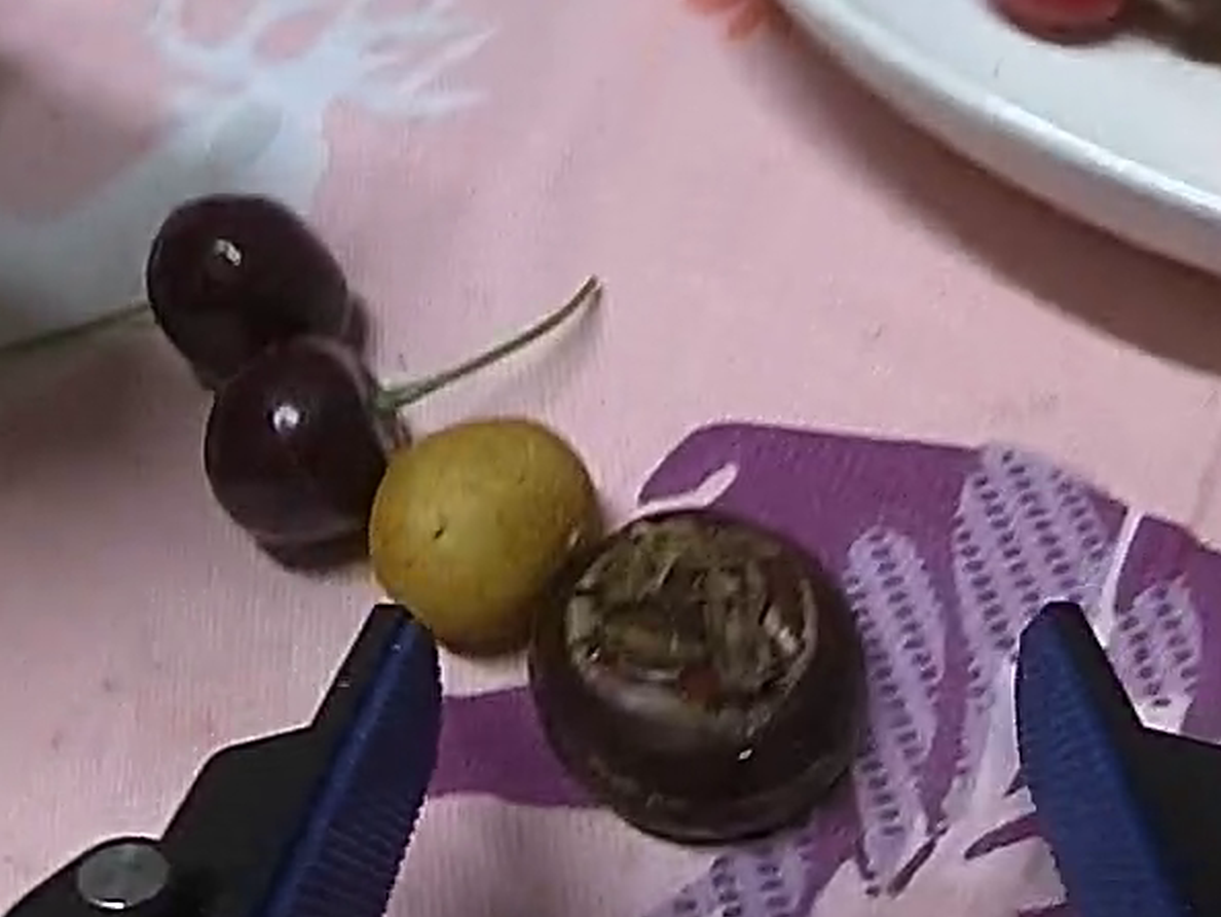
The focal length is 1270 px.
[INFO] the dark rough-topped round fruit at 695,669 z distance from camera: 12.8 cm
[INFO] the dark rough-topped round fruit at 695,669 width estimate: 3.7 cm
